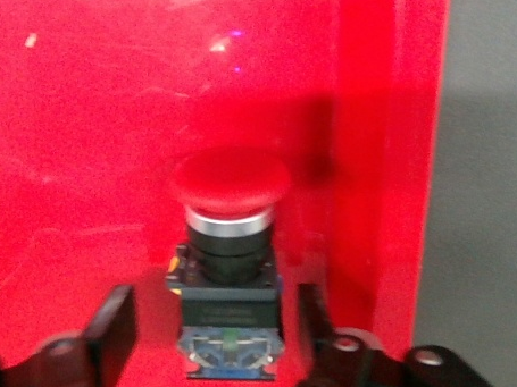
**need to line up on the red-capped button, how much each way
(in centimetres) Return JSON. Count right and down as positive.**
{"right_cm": 0.5, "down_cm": -5.7}

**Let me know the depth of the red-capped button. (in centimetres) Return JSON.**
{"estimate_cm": 13.9}

